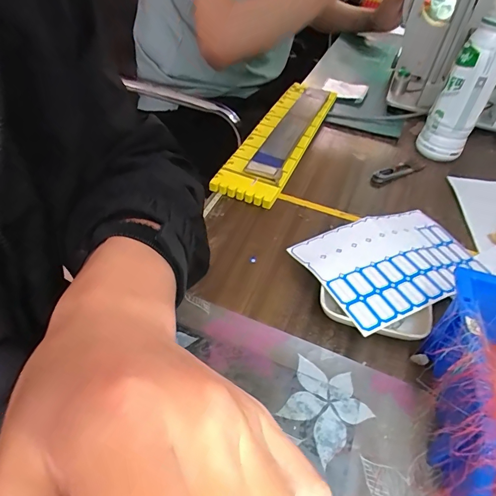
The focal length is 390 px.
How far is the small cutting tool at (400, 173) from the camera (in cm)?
55.8
